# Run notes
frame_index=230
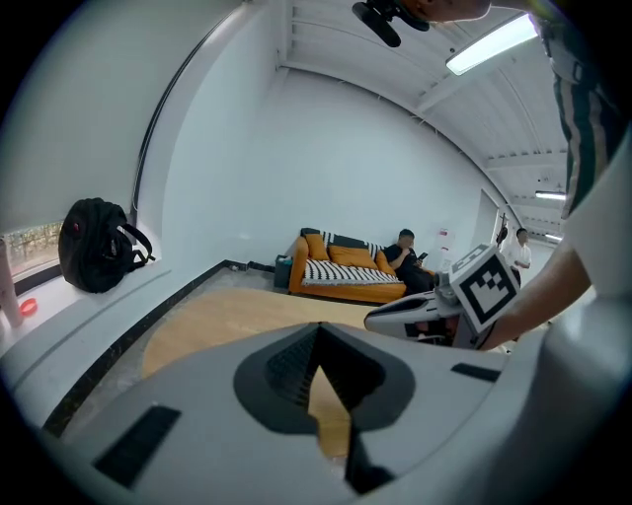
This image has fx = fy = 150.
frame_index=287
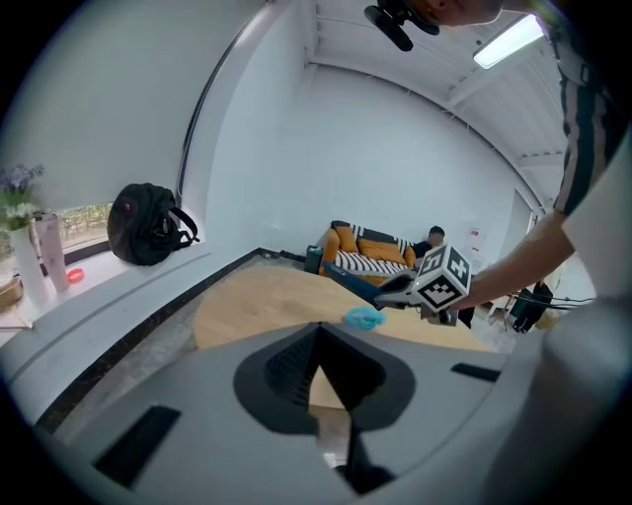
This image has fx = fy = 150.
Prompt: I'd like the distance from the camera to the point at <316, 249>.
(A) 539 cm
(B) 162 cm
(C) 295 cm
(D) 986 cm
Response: B

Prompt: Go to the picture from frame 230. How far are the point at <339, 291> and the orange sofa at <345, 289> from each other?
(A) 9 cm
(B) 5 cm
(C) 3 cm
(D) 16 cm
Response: B

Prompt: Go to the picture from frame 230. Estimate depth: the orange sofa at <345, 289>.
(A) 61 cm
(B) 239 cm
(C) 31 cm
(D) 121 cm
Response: D

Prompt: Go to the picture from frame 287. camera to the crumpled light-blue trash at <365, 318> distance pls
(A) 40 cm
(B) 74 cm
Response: A

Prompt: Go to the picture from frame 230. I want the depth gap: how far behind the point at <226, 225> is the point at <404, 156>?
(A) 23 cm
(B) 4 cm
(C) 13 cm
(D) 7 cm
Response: A

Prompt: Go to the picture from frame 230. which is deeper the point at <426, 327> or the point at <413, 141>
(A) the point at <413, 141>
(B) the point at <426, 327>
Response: A

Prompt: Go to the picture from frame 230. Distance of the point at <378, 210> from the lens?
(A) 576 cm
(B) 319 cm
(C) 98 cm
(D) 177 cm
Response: D

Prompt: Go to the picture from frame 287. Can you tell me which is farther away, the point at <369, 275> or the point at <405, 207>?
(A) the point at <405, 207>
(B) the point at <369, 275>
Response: A

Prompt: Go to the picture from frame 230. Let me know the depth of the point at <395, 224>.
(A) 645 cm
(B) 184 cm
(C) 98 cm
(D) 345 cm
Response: B

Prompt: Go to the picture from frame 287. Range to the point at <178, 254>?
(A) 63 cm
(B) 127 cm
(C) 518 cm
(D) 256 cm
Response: A

